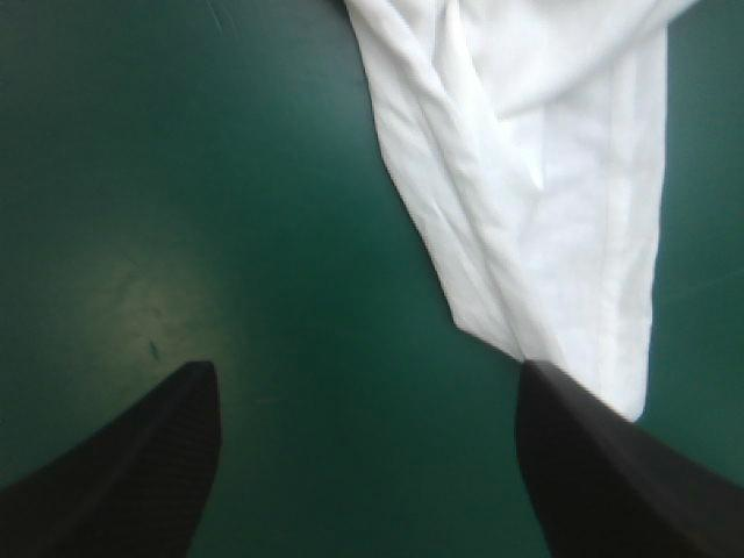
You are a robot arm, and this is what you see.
Relative to the gripper, where exactly is the white cloth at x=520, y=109: left/right, above/below, ahead/behind in metres? No need to be exact.
0.06 metres to the right, 0.04 metres up and 0.12 metres forward
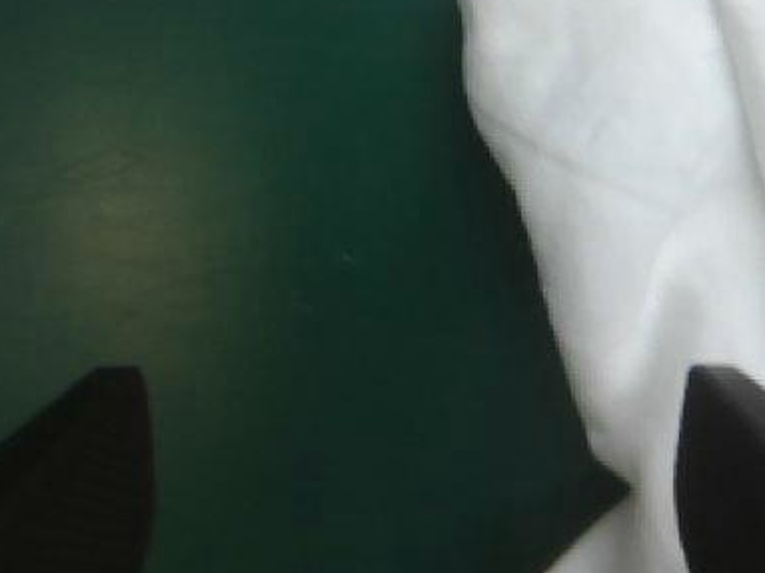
Relative to the gripper, where exactly is the white cloth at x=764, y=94: left/right, above/below, ahead/behind in metres? No need to be exact.
0.05 metres to the right, 0.03 metres up and 0.05 metres forward
